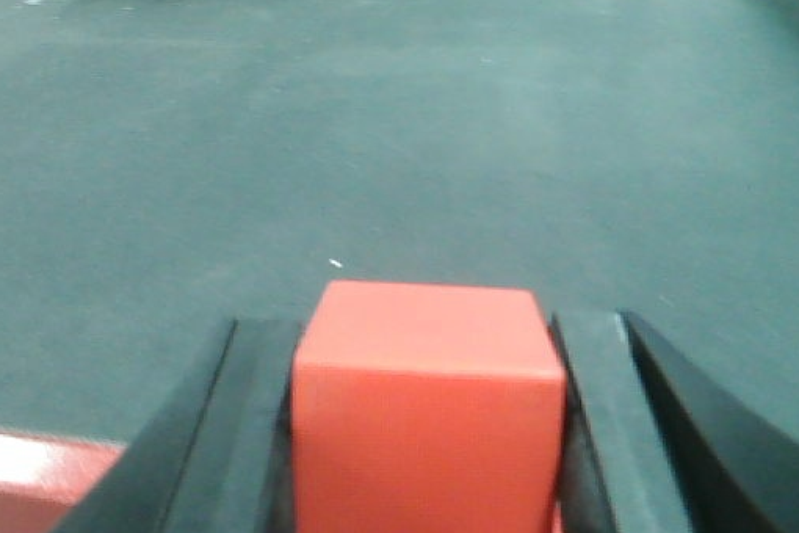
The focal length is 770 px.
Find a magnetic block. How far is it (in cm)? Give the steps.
Pixel: (428, 389)
Endpoints: (293, 420), (561, 420)
Size in the image = 561 - 293 = 268 px
Physical size ~ 3.1 cm
Depth = focal length * physical size / size in the image = 770 * 3.1 / 268 = 8.9 cm
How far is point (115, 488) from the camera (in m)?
0.076
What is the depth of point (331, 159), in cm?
64.1
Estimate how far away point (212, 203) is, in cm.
59.4
